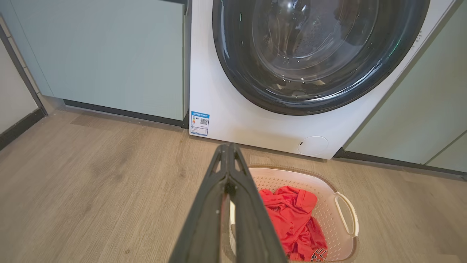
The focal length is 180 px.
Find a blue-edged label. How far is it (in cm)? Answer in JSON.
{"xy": [200, 118], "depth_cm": 66.3}
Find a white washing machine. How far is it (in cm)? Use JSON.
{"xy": [299, 61], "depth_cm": 51.6}
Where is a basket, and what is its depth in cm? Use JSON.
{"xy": [271, 178], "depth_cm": 53.6}
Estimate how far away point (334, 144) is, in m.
0.696
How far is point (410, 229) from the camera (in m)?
0.603
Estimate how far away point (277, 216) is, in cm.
48.4
